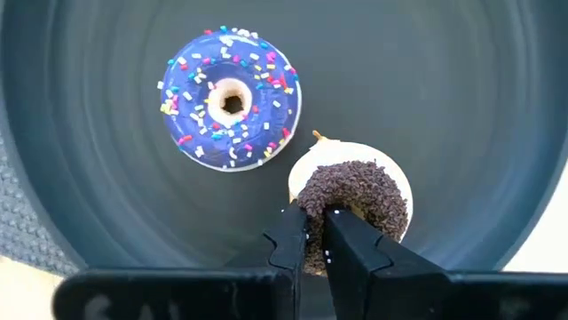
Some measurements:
- Please check if the tiny blue-iced donut at (229,84)'s width goes beyond 3.8 inches. True or false?
= False.
- Please report the distance between the lens and the tiny brown donut at (351,183). In inches, please. Round it.
= 4
- Calculate the distance from the tiny brown donut at (351,183) to the tiny blue-iced donut at (229,84). In inches, please. Round it.
= 2
- What is the distance between the camera and the tiny blue-iced donut at (229,84)? In inches, please. Round it.
= 4
